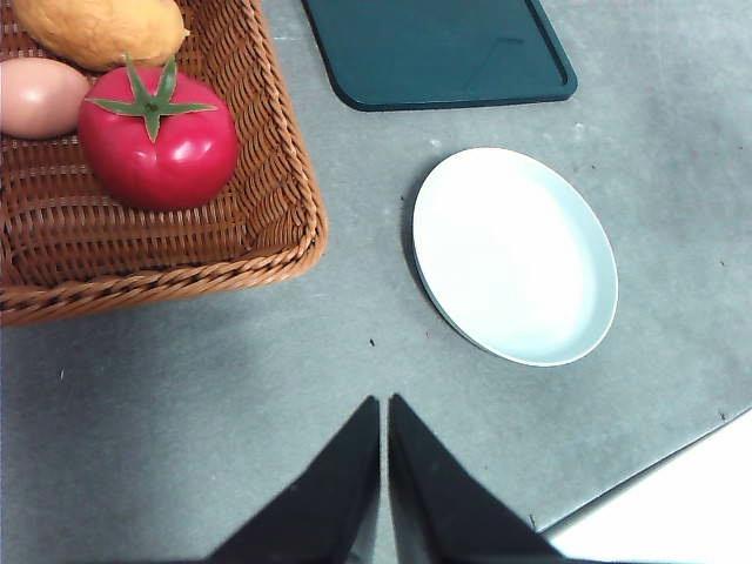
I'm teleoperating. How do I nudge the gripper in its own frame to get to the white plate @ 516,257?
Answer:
107 mm to the right, 63 mm down and 313 mm forward
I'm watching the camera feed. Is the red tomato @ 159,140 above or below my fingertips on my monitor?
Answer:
Above
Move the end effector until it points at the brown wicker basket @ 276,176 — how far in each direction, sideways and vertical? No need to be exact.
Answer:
68 mm to the left and 17 mm up
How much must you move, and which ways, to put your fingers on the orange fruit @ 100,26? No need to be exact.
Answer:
166 mm to the left, 102 mm up and 238 mm forward
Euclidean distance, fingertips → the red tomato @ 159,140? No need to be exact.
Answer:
Roughly 220 mm
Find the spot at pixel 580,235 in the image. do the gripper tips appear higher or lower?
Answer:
Lower
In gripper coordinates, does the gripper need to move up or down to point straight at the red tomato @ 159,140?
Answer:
Up
